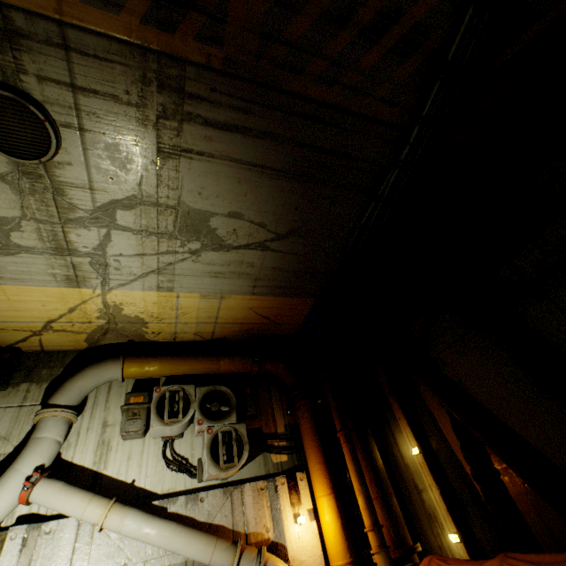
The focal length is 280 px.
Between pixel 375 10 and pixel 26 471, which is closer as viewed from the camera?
pixel 375 10

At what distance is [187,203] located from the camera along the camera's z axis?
4293 millimetres

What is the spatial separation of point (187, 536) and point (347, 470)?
355cm

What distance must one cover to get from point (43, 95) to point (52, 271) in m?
2.78

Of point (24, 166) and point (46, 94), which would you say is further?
point (24, 166)

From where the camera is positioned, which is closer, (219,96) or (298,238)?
(219,96)

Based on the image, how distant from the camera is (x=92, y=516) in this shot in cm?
430

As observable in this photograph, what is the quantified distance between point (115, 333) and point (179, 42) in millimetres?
5531

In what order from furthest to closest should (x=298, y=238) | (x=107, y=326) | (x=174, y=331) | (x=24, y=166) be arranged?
(x=174, y=331)
(x=107, y=326)
(x=298, y=238)
(x=24, y=166)

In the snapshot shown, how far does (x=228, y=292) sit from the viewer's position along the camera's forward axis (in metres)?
5.96

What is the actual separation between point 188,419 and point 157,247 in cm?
341

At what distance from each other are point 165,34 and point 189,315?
4769 millimetres

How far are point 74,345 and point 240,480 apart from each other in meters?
4.58

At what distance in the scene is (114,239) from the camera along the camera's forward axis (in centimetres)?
449

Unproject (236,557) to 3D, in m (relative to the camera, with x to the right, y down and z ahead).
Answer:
(-0.71, 4.21, 4.34)

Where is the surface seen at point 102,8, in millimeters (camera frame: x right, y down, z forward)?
(-1703, -2585, 2664)

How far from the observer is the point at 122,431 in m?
5.30

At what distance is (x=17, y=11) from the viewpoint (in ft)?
8.45

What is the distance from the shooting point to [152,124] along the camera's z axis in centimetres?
344

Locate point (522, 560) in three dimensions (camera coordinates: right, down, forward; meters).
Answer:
(2.65, 3.08, 3.14)

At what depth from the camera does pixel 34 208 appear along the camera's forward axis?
3895 millimetres

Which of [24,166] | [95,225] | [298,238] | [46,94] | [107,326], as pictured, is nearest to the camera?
[46,94]

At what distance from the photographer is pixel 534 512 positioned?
3947 mm
